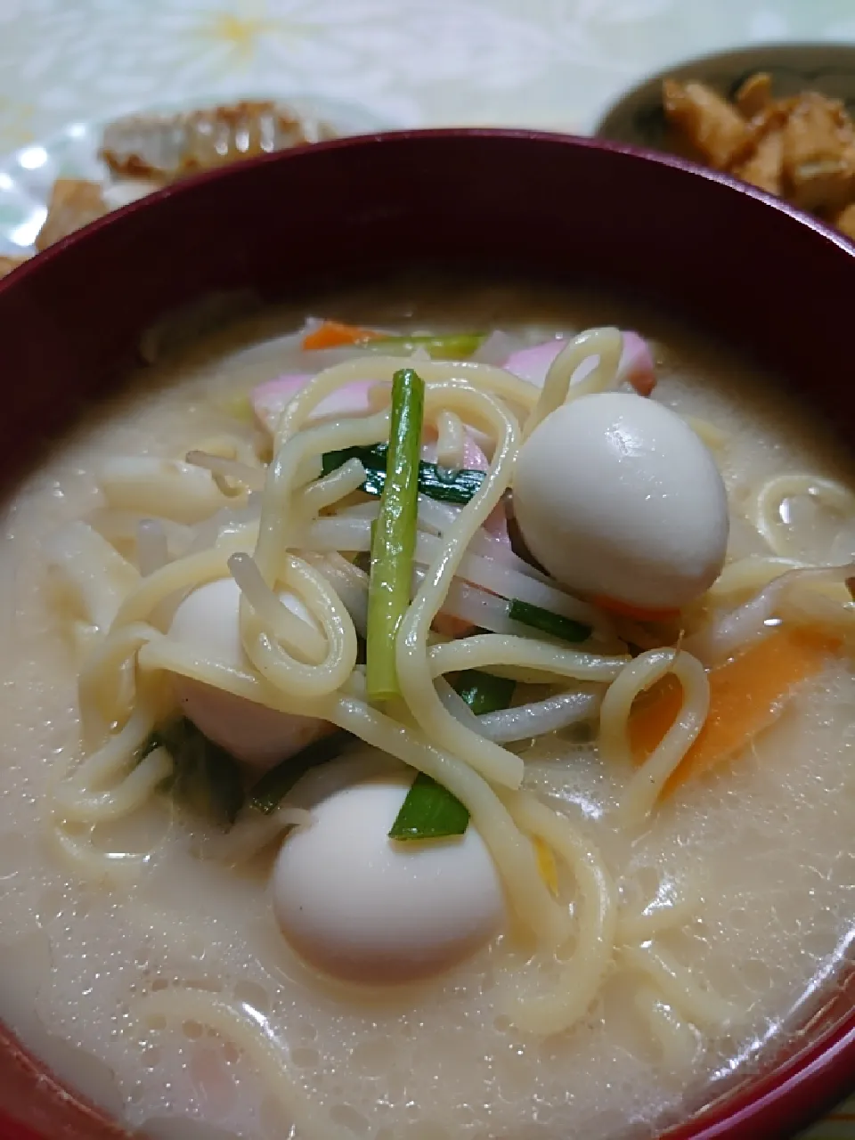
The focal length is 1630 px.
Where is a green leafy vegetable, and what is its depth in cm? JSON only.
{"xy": [394, 534], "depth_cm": 23.2}
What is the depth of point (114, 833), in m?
0.240
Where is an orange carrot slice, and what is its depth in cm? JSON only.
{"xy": [732, 699], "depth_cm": 24.4}
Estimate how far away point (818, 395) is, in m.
0.284
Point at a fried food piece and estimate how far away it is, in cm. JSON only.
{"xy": [203, 139], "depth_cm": 35.1}
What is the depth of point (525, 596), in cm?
23.5
